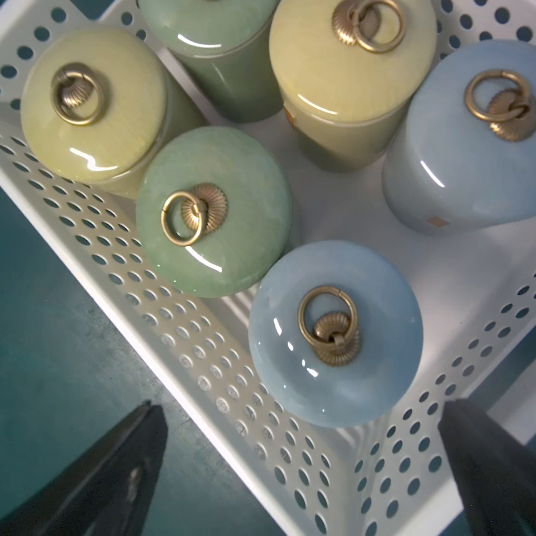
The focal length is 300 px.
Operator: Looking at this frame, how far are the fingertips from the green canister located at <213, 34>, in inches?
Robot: The straight-line distance between the gripper tips and the green canister located at <213, 34> is 6.9 in.
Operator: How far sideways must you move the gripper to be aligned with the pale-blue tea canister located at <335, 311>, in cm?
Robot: The lateral shift required before the jaws line up with the pale-blue tea canister located at <335, 311> is 1.5 cm to the right.
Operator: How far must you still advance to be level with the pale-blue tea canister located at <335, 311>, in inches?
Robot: The forward offset of the pale-blue tea canister located at <335, 311> from the gripper's fingertips along the approach axis is 1.7 in.
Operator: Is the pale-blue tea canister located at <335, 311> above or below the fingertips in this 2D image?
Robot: The pale-blue tea canister located at <335, 311> appears above the fingertips in the 2D image.
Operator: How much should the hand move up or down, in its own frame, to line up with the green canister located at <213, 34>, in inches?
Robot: In the end effector's frame, the vertical correction needed to align with the green canister located at <213, 34> is 4.5 in up.
